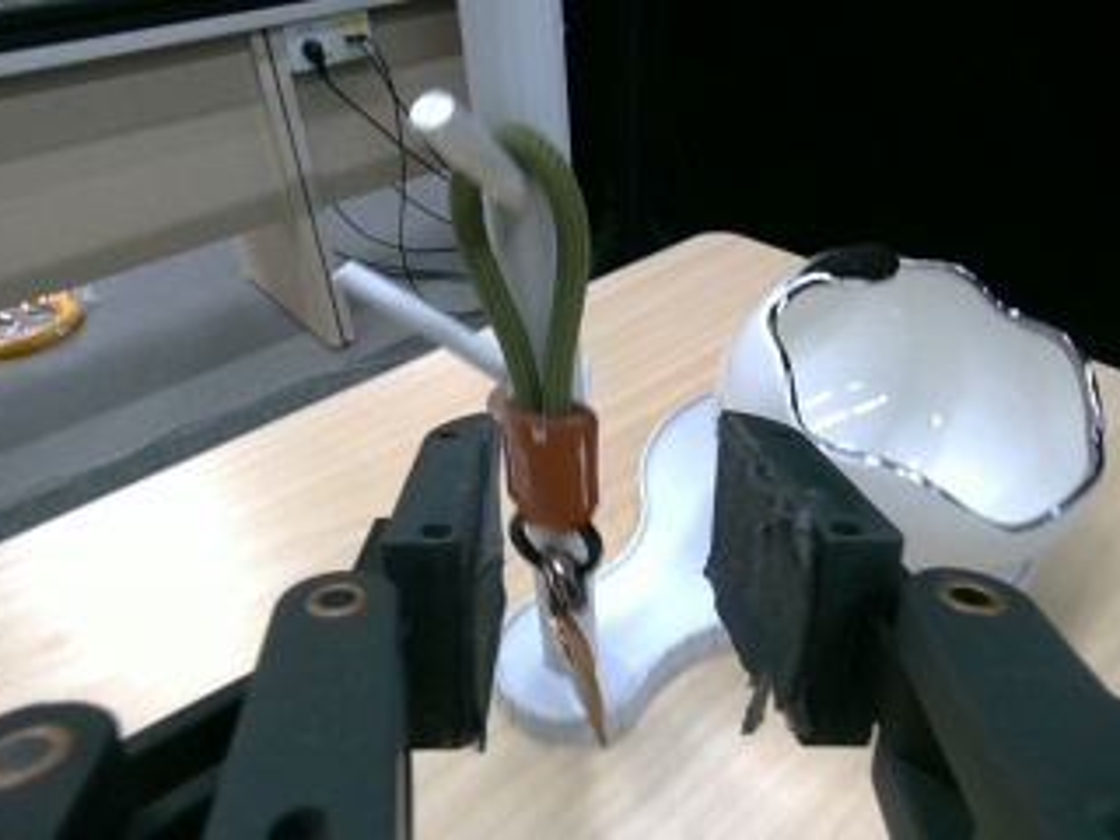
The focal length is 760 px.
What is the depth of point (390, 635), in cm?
6.2
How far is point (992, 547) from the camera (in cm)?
24.2
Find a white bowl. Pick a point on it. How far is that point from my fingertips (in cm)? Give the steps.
Where the fingertips would meet: at (613, 470), depth ≈ 11.4 cm
White bowl: at (929, 383), depth ≈ 32.4 cm
Forward = object depth − fingertip depth = 32.4 − 11.4 = 21.0 cm
Right of the fingertips ≈ 15.3 cm
Down from the fingertips ≈ -2.3 cm
Total distance = √(forward² + right² + down²) = √(21.0² + 15.3² + (-2.3)²) = 26.1 cm
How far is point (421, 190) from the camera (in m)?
2.03
